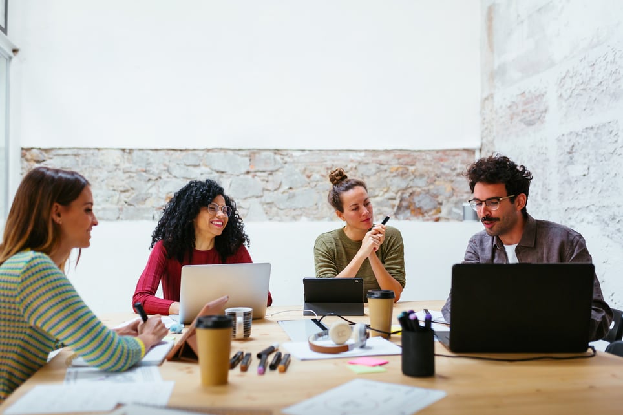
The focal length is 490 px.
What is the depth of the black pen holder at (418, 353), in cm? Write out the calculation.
Edge pixels: (418, 331), (418, 377)
Real size across the line of sight ≈ 11.4 cm
Size in the image = 377 − 331 = 46 px
Depth = focal length × real size ÷ size in the image = 490 × 11.4 ÷ 46 = 121.4 cm
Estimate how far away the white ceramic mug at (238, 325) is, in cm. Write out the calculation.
Edge pixels: (238, 307), (238, 339)
Real size across the line of sight ≈ 10.9 cm
Size in the image = 339 − 307 = 32 px
Depth = focal length × real size ÷ size in the image = 490 × 10.9 ÷ 32 = 166.9 cm
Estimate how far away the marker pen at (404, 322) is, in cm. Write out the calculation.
Edge pixels: (402, 311), (404, 330)
Real size across the line of sight ≈ 4.8 cm
Size in the image = √((404 − 402)² + (330 − 311)²) = 19 px
Depth = focal length × real size ÷ size in the image = 490 × 4.8 ÷ 19 = 123.8 cm
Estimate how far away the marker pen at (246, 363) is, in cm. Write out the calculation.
Edge pixels: (249, 352), (242, 372)
Real size across the line of sight ≈ 5.5 cm
Size in the image = √((249 − 242)² + (372 − 352)²) = 21 px
Depth = focal length × real size ÷ size in the image = 490 × 5.5 ÷ 21 = 128.3 cm
